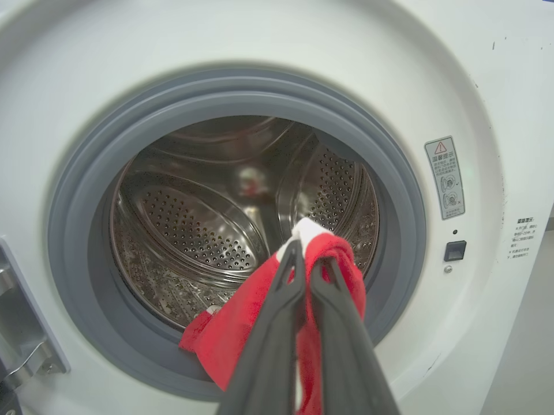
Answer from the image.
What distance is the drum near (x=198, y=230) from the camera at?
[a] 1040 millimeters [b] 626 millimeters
b
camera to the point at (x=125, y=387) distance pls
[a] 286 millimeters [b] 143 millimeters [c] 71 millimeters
a
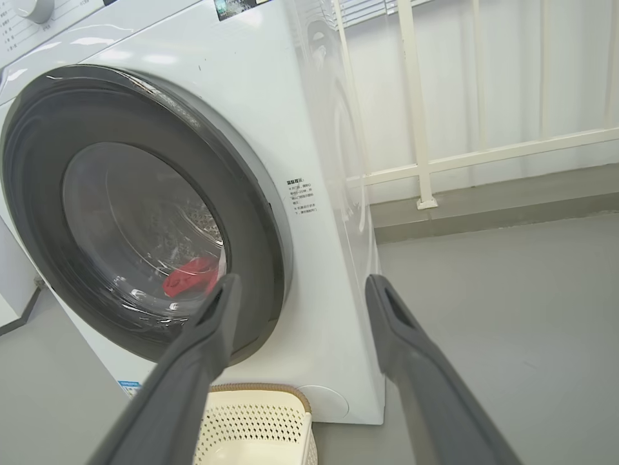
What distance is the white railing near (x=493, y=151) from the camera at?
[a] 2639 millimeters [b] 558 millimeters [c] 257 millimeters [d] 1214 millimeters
d
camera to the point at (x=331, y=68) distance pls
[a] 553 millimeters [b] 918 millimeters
a
